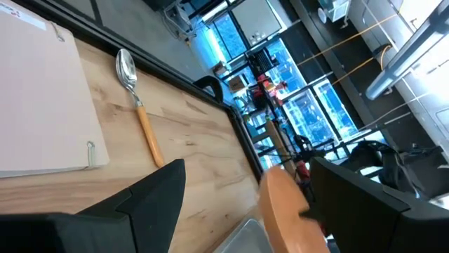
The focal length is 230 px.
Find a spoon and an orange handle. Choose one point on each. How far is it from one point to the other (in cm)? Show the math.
Spoon: pixel (125, 66), depth ≈ 34.1 cm
Orange handle: pixel (151, 140), depth ≈ 33.6 cm
Offset in the image plane ≈ 12.0 cm
Depth offset = 34.1 − 33.6 = 0.5 cm
Distance = √(offset in the image plane² + depth offset²) = √(12.0² + 0.5²) = 12.0 cm
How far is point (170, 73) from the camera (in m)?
0.496
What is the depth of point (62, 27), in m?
0.280
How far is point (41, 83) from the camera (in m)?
0.215
